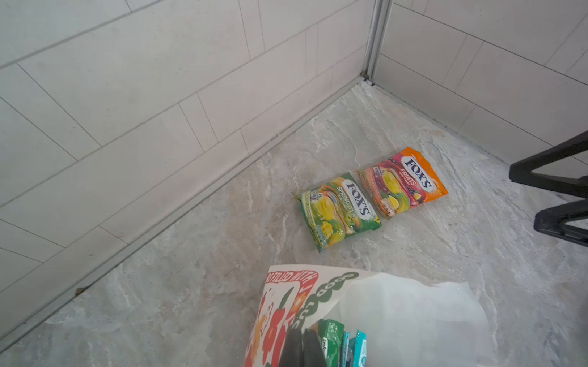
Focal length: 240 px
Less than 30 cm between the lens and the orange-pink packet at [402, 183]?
Nope
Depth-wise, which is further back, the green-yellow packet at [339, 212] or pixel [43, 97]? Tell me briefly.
Looks like the green-yellow packet at [339, 212].
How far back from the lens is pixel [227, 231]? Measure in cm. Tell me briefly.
51.6 cm.
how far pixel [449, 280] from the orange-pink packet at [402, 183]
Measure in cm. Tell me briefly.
roughly 19.5 cm
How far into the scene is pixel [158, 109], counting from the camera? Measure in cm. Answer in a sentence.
It's about 42.6 cm away.
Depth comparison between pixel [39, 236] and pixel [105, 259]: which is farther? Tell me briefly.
Pixel [105, 259], by depth.
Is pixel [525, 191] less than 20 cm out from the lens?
Nope
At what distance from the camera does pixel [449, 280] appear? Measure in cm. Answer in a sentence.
I'd say 43.2 cm.
